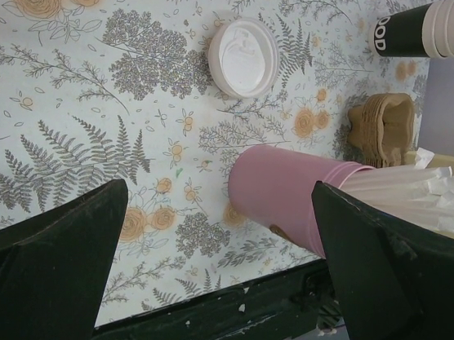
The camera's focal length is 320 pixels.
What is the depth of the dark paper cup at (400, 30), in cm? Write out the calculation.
True span ~ 6.7 cm
Edge pixels: (400, 12), (400, 56)
Span in pixels = 56 - 12 = 44 px
Distance = focal length * true span / span in pixels = 320 * 6.7 / 44 = 48.7 cm
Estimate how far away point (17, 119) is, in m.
0.280
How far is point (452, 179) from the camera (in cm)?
29.4
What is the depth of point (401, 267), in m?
0.077
